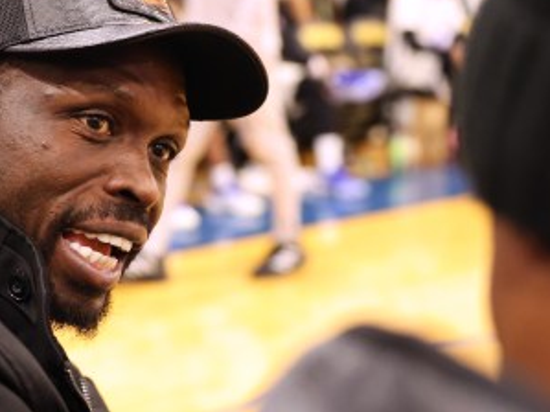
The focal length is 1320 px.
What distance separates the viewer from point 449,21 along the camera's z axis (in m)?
10.1

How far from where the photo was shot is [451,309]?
5525 millimetres

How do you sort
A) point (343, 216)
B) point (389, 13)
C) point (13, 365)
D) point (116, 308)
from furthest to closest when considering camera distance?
point (389, 13)
point (343, 216)
point (116, 308)
point (13, 365)

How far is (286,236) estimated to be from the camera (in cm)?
616

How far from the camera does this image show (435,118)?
32.7 feet

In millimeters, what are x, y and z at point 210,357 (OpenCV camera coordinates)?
(-231, 542, 4731)

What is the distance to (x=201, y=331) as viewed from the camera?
5.06 m

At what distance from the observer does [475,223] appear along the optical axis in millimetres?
7669

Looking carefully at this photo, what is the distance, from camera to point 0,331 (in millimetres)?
1358

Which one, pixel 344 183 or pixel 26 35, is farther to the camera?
pixel 344 183

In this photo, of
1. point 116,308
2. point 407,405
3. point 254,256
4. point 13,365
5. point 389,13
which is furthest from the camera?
point 389,13

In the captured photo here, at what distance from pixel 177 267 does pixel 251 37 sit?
1173 mm

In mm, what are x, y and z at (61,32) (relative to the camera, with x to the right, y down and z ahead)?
(-284, -231, 1733)

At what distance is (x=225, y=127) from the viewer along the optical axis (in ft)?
27.3

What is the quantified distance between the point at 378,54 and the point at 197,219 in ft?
11.4

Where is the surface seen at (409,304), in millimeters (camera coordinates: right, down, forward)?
(556, 408, 5552)

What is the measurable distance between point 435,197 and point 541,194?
802cm

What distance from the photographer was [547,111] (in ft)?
1.90

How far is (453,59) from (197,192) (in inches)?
105

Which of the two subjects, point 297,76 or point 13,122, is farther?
point 297,76

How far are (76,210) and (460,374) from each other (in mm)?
1364

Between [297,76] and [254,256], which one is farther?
[297,76]

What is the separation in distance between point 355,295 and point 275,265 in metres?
0.50
